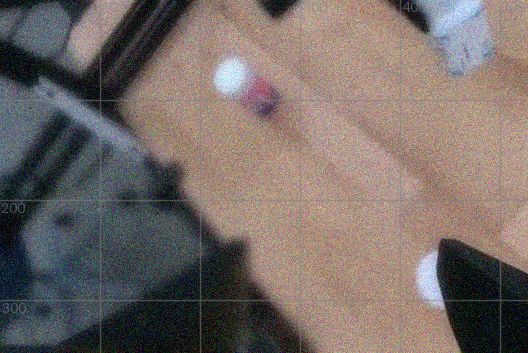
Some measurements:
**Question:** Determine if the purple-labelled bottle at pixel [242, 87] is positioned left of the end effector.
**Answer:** Yes

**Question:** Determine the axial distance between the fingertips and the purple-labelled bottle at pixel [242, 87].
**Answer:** 341 mm

